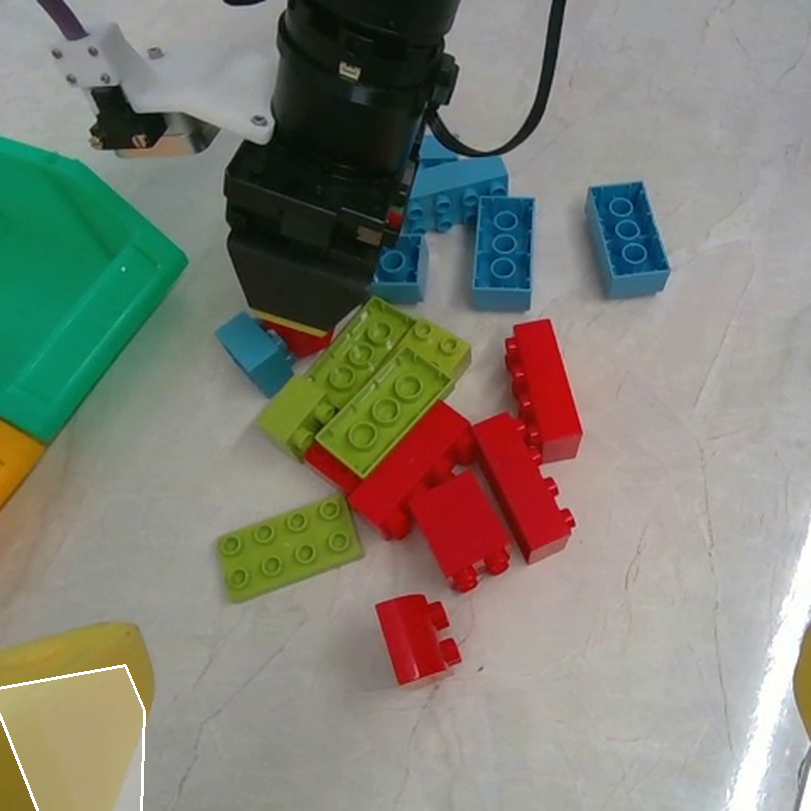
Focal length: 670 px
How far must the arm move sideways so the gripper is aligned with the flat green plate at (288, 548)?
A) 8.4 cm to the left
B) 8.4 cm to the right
A
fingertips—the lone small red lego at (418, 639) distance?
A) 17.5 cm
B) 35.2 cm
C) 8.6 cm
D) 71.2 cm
A
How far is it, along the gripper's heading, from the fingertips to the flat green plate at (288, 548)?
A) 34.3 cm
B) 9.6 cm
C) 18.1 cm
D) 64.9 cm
C
